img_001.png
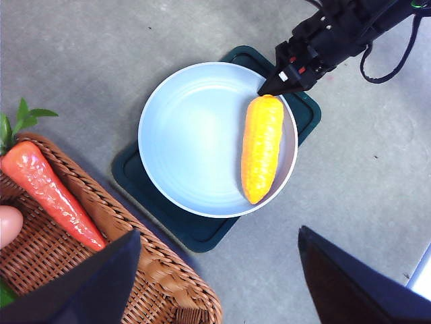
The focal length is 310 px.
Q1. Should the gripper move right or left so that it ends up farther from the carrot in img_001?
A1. right

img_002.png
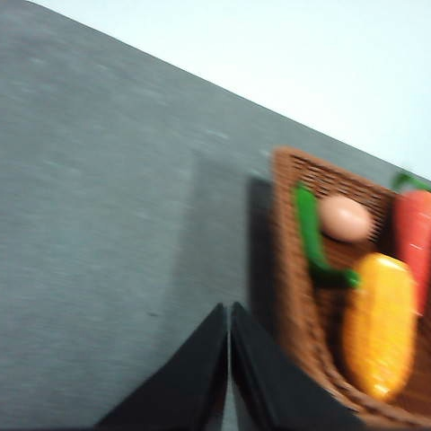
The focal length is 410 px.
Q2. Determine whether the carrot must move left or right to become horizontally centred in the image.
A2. left

